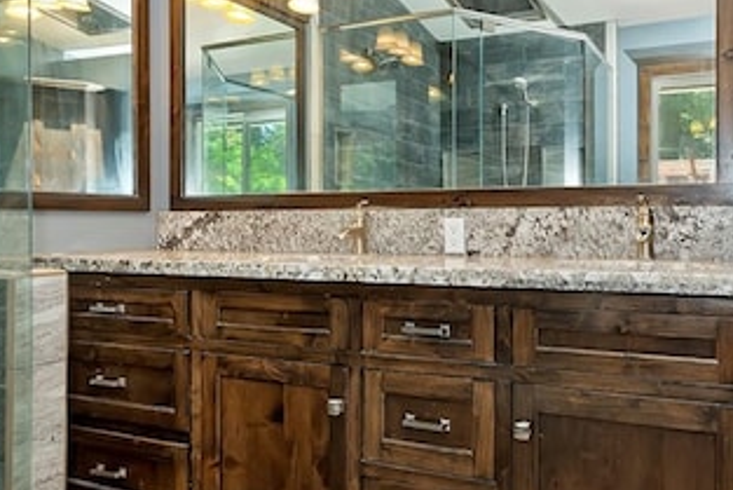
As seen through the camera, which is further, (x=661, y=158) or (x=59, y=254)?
(x=59, y=254)

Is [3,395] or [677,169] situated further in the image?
[677,169]

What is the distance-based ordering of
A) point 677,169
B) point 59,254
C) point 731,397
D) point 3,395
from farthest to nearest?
point 59,254 > point 677,169 > point 3,395 > point 731,397

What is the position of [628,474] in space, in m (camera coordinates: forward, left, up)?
(1.34, -0.56, -0.49)

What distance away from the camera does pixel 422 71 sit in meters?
2.28

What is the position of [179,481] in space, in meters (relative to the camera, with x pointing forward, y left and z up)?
(2.02, 0.53, -0.69)

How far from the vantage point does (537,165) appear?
6.76 ft

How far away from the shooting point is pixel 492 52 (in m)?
2.14

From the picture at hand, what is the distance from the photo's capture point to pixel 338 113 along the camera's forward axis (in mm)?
2455

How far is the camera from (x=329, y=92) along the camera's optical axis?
8.13 ft

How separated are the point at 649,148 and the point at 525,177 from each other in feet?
1.31

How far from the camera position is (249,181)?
8.74 feet

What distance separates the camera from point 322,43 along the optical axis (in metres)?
2.49

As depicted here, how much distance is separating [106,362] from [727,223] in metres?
1.90

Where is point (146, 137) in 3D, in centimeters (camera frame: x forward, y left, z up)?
(279, 87, 44)

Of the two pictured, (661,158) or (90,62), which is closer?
(661,158)

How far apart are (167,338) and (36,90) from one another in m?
1.10

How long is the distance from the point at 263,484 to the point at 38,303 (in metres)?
0.75

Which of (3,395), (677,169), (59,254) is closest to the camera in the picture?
(3,395)

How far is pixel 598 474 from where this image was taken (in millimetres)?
1368

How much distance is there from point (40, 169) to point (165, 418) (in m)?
1.06

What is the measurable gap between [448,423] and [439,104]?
114cm

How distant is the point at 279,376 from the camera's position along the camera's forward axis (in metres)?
1.81
